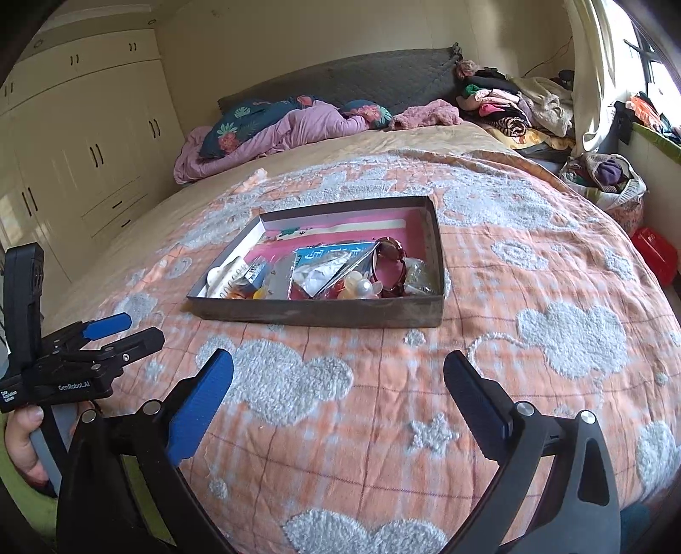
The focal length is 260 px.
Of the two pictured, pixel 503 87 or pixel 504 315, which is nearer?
pixel 504 315

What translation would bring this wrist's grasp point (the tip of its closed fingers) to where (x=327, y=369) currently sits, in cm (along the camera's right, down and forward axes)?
(-1.1, 4.5, 10.0)

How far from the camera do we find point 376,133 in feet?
4.21

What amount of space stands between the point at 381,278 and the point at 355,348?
95 mm

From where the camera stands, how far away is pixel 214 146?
135.2 cm

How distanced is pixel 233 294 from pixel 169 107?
124.18 inches

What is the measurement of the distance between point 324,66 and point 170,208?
1.67m

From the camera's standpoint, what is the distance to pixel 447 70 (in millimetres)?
1370

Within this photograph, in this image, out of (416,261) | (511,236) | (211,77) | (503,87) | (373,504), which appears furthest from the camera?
(211,77)

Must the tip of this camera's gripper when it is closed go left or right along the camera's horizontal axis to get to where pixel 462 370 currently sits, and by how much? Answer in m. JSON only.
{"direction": "right", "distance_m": 0.048}

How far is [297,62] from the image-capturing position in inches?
66.86

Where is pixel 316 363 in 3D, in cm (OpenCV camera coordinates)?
(-2.1, 7.9, 23.8)

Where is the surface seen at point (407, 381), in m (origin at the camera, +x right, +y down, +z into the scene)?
(0.057, 0.084, 0.200)

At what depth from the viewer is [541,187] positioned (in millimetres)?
398

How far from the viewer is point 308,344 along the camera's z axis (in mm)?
258

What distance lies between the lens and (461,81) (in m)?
1.36

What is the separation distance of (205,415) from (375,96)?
7.083ft

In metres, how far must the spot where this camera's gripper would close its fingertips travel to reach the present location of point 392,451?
0.09

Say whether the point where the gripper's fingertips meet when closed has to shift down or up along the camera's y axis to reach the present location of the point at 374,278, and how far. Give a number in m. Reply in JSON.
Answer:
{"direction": "up", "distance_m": 0.038}

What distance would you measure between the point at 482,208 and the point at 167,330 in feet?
1.74

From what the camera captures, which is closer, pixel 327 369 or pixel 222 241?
pixel 327 369

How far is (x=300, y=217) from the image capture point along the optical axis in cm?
44.8

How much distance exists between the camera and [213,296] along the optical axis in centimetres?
30.3

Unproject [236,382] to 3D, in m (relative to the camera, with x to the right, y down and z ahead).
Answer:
(-0.102, 0.102, 0.234)

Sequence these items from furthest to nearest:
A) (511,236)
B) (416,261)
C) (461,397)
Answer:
(511,236)
(416,261)
(461,397)

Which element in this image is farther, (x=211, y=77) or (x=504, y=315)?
(x=211, y=77)

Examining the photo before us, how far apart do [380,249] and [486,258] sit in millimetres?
132
